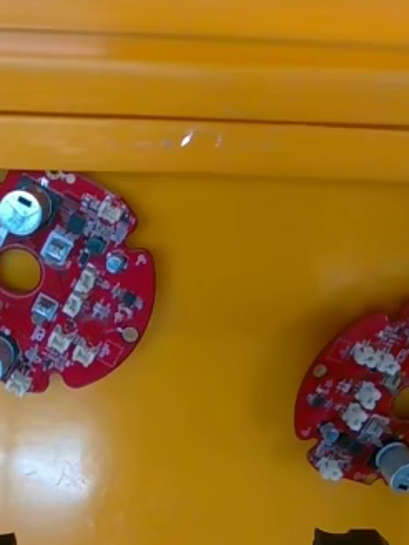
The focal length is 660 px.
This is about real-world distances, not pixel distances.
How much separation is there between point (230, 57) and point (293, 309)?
0.113 meters

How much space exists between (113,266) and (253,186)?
0.062 m

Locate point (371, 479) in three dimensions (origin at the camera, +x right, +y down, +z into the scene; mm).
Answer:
(75, 94, 304)

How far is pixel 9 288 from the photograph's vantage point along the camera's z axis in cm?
25.4

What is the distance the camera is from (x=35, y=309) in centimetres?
25.3

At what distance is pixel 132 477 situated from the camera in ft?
0.983

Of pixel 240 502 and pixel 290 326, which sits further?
pixel 240 502

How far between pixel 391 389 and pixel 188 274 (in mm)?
100

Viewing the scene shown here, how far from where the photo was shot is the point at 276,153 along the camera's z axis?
186 mm

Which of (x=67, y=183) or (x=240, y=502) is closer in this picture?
(x=67, y=183)

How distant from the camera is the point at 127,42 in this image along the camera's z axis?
9.01 inches

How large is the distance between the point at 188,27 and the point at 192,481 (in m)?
0.197

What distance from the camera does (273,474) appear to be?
30.6cm

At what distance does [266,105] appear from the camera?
181 mm

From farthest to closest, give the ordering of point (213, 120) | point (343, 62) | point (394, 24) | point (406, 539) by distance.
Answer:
1. point (406, 539)
2. point (394, 24)
3. point (343, 62)
4. point (213, 120)

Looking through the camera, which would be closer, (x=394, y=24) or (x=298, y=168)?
(x=298, y=168)

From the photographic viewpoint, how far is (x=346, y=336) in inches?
10.49

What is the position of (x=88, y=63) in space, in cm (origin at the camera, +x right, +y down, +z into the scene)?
(-3.1, -5.7, 17.3)

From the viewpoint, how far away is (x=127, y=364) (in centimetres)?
27.8

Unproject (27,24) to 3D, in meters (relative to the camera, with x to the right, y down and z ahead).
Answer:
(-0.063, -0.088, 0.225)

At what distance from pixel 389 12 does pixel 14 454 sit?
0.781ft

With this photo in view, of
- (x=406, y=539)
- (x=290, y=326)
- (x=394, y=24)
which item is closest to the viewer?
(x=394, y=24)

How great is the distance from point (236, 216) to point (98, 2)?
95 mm
